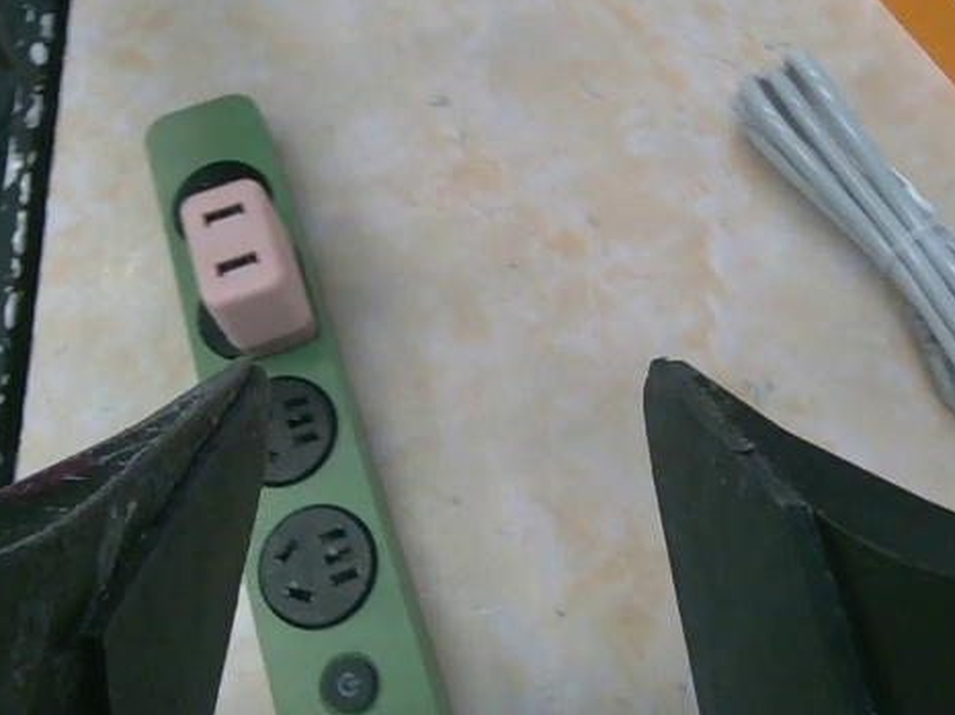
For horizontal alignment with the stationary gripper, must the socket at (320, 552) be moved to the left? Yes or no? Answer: No.
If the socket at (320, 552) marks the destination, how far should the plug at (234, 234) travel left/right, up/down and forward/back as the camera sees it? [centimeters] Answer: 2.5 to the right, 9.6 down and 0.4 forward
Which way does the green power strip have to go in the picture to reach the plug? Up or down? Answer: up
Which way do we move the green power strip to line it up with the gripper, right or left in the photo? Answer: right
